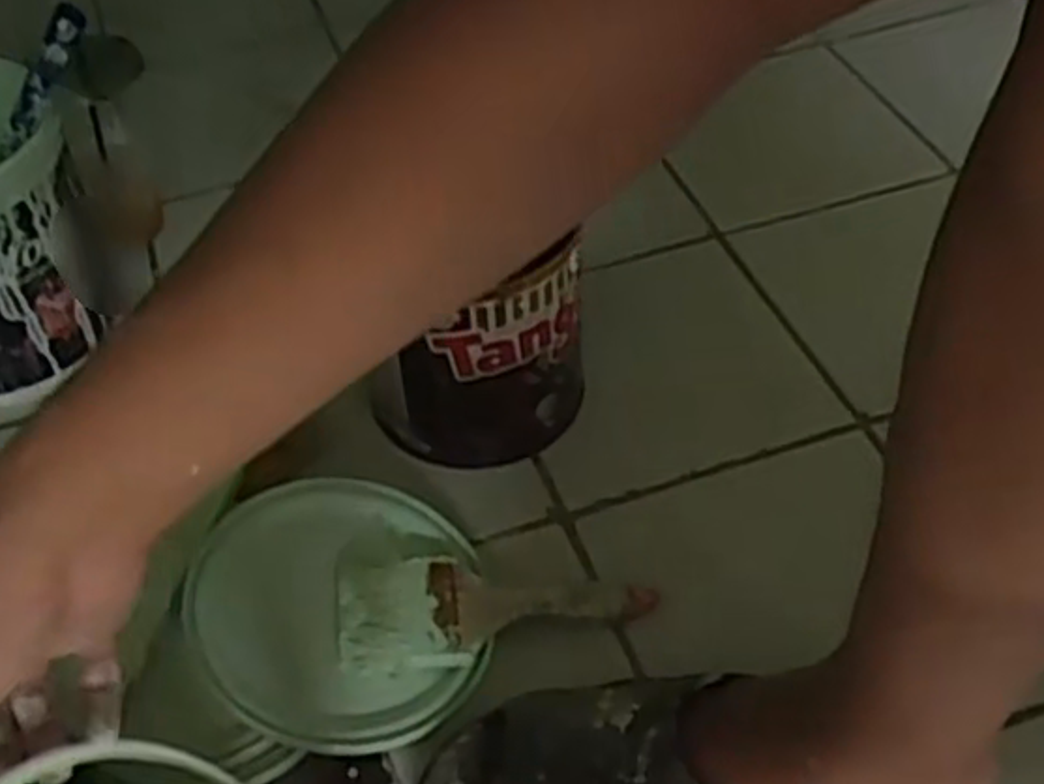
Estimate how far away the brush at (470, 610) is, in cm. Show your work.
Opposite edges: (337, 622), (659, 593)
True size across the view: about 18.8 cm
Size in pixels = sqrt((659 - 337)^2 + (622 - 593)^2) = 323 px
Focal length: about 1190 px
Depth = focal length * true size / size in pixels = 1190 * 18.8 / 323 = 69.3 cm
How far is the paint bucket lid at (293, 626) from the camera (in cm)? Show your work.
Opposite edges: (193, 643), (492, 643)
True size across the view: about 17.3 cm
Size in pixels = 492 - 193 = 299 px
Depth = focal length * true size / size in pixels = 1190 * 17.3 / 299 = 68.9 cm
